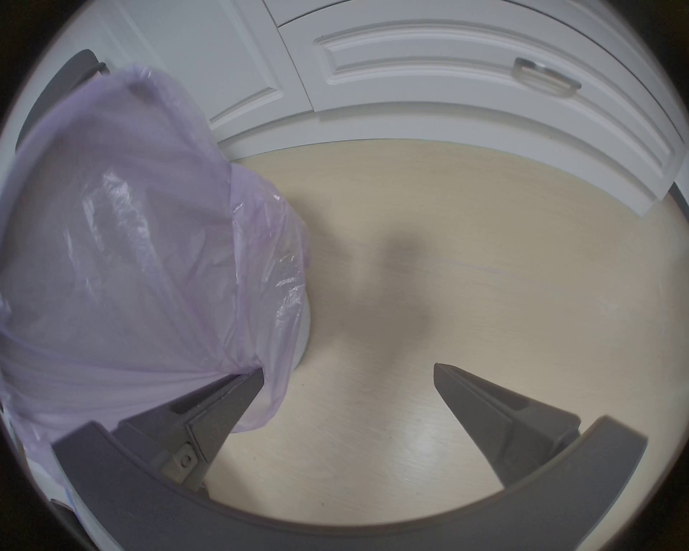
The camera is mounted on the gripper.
How far does the surface at column 458, row 176 sit from the surface at column 467, row 197? A rough figure will do.
=> 2 in
which of the surface at column 429, row 246 and the surface at column 375, row 211 does the camera see from farther away
=> The surface at column 375, row 211
Looking at this photo, is the surface at column 412, row 221 farther from the camera than the surface at column 469, row 293? (Y/N)
=> Y
